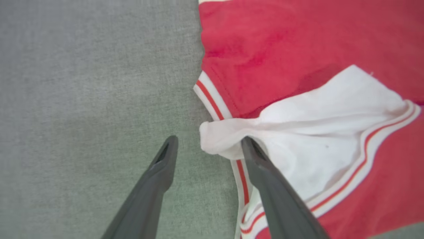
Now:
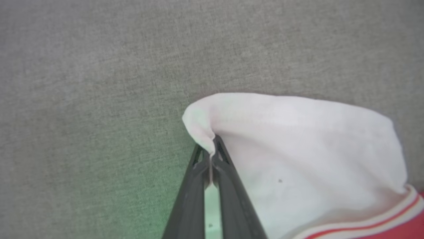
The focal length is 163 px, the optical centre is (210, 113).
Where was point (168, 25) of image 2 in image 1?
out of view
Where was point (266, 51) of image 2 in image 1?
out of view
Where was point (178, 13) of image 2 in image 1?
out of view
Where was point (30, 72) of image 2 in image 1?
out of view
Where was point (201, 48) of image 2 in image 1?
out of view
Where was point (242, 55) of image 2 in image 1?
out of view
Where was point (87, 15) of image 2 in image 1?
out of view
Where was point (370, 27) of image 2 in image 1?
out of view
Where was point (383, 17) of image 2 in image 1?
out of view
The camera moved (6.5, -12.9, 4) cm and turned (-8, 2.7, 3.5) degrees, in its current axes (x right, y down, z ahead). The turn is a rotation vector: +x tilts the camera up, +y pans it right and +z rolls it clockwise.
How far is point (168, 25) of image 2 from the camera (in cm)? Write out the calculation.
Same point in image 1: out of view, so can't triangulate
Depth by eye ≈ 11.5 cm
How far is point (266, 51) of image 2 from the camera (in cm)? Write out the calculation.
Same point in image 1: out of view, so can't triangulate
Depth by eye ≈ 11.7 cm
